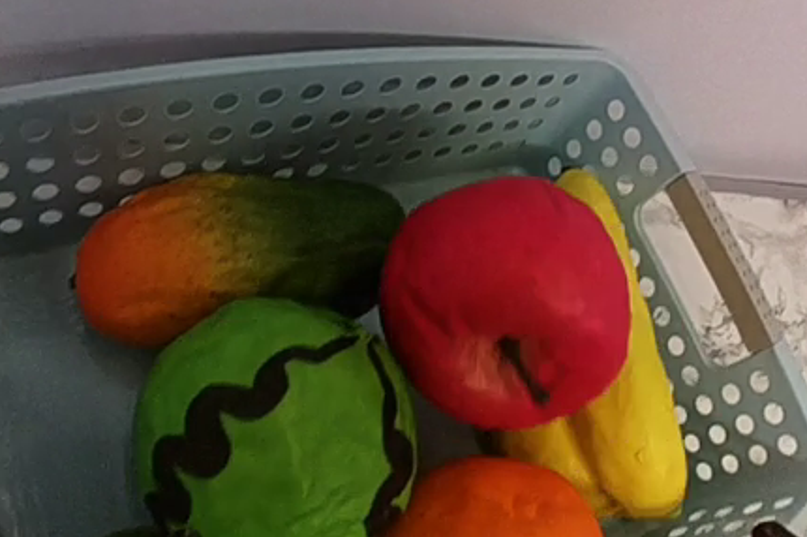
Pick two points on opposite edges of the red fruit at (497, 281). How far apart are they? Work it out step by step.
Actual size ≈ 7.4 cm
Edge pixels: (466, 186), (544, 421)
Size in pixels = sqrt((544 - 466)^2 + (421 - 186)^2) = 248 px
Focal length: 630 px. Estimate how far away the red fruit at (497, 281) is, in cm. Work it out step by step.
Distance from the camera = focal length * actual size / size in pixels = 630 * 7.4 / 248 = 18.8 cm
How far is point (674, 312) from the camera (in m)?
0.267
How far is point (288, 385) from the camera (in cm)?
13.4
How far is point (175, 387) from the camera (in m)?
0.135
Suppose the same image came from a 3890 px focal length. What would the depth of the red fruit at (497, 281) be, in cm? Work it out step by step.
Distance from the camera = focal length * actual size / size in pixels = 3890 * 7.4 / 248 = 116.1 cm
